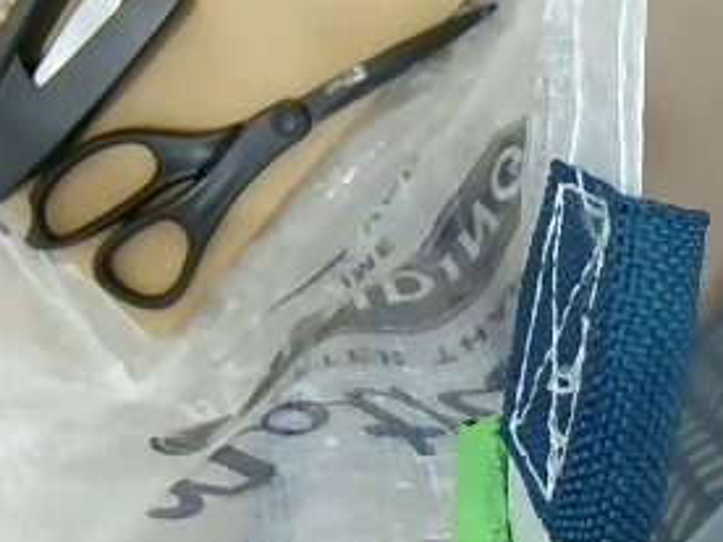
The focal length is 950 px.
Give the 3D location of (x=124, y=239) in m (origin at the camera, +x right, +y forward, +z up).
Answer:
(-0.096, 0.376, 0.013)

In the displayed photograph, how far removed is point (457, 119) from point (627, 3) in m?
0.245

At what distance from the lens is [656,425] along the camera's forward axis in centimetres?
11.1

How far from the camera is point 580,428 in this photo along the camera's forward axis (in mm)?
112

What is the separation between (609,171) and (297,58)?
0.265m

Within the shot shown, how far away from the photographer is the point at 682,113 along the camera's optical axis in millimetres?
373

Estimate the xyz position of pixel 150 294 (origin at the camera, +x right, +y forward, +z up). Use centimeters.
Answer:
(-8.6, 38.3, -1.0)

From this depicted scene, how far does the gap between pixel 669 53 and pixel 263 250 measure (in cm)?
18.4

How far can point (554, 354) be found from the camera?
0.119 m

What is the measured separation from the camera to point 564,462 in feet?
0.371

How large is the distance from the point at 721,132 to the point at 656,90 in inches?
1.33

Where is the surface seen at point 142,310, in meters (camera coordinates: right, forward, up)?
(-0.090, 0.386, -0.016)

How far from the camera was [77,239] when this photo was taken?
1.224 ft

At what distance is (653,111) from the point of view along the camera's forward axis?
0.373 meters

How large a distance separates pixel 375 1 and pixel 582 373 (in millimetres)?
277

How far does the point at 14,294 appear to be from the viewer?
0.365 m

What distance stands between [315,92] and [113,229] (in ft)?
0.323

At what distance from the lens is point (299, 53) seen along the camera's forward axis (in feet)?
1.204
